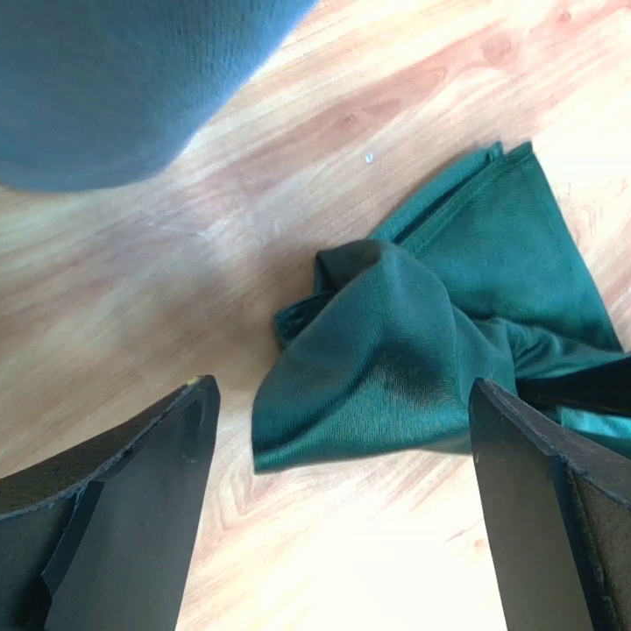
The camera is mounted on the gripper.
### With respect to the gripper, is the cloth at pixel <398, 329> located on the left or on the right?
right

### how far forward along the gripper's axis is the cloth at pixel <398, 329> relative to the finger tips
about 0.028 meters

